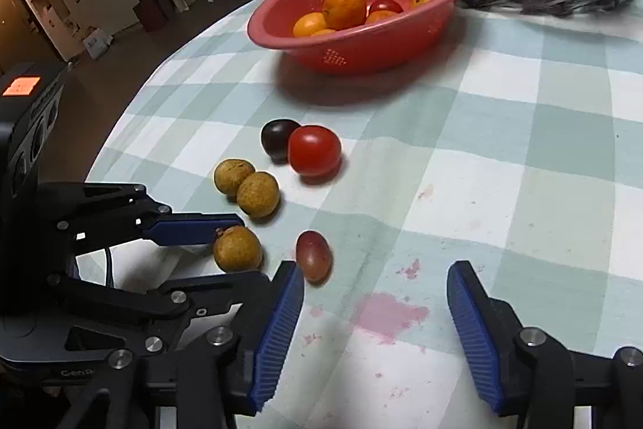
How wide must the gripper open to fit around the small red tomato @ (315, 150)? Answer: Just about 3 centimeters.
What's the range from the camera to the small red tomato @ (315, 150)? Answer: That's 20 centimeters.
